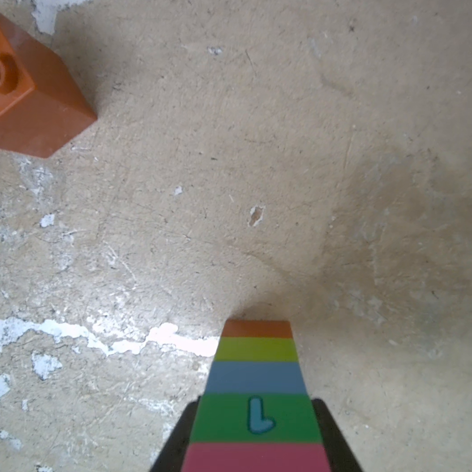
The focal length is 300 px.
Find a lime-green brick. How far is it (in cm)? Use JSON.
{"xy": [236, 349], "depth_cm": 11.8}
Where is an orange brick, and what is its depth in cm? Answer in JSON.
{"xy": [6, 92], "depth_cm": 10.0}
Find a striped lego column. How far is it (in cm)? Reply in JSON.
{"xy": [254, 468], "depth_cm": 6.6}
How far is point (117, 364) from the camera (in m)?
0.15
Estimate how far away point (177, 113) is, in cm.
13.7
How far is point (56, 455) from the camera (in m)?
0.16
